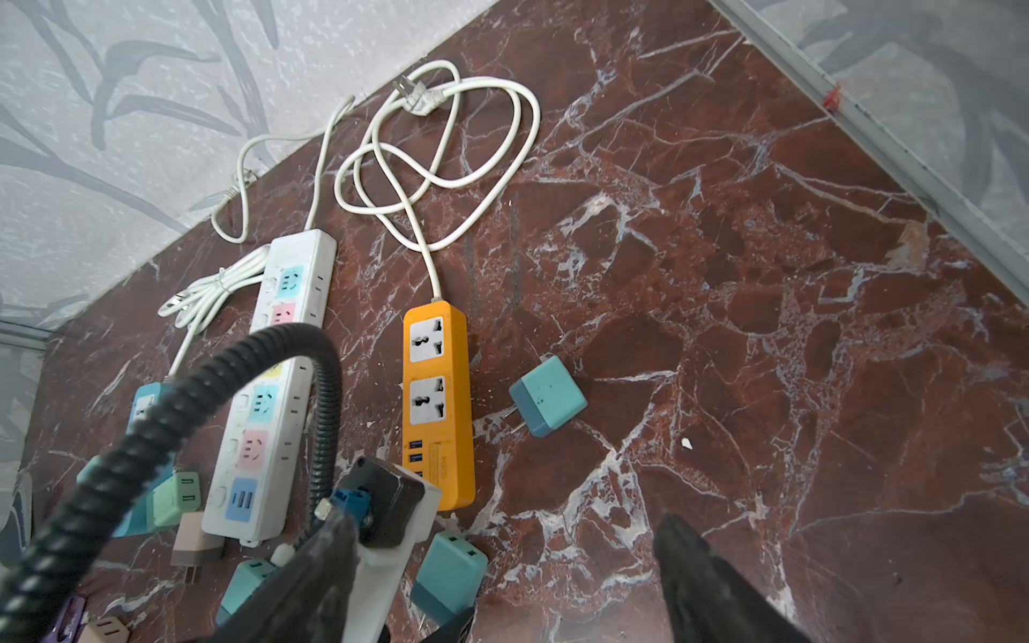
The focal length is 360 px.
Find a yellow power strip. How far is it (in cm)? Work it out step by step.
Location: (437, 387)
Opposite edges: (403, 408), (470, 404)
Span in pixels = sqrt((470 - 403)^2 + (408 - 404)^2) = 67 px
True span: about 5.6 cm
Distance = focal length * true span / span in pixels = 360 * 5.6 / 67 = 30.1 cm
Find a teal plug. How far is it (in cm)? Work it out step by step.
Location: (548, 398)
Opposite edges: (521, 415), (573, 379)
Span in pixels = sqrt((573 - 521)^2 + (415 - 379)^2) = 63 px
True span: about 4.5 cm
Distance = focal length * true span / span in pixels = 360 * 4.5 / 63 = 25.7 cm
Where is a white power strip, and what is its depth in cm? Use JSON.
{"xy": [248, 499], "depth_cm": 34.0}
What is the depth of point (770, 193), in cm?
27.6
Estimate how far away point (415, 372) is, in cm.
31.2
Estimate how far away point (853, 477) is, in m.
0.214
